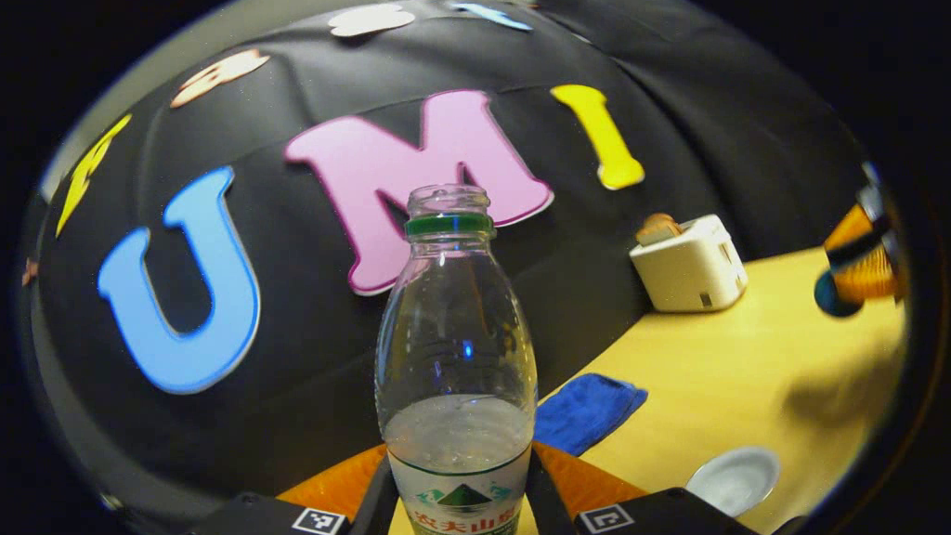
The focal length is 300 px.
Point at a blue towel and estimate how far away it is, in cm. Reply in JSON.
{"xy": [594, 402], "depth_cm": 37.0}
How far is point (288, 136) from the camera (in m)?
0.332
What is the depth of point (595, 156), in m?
0.484
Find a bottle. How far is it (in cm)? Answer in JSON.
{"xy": [454, 365], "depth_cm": 9.0}
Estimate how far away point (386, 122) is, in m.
0.373
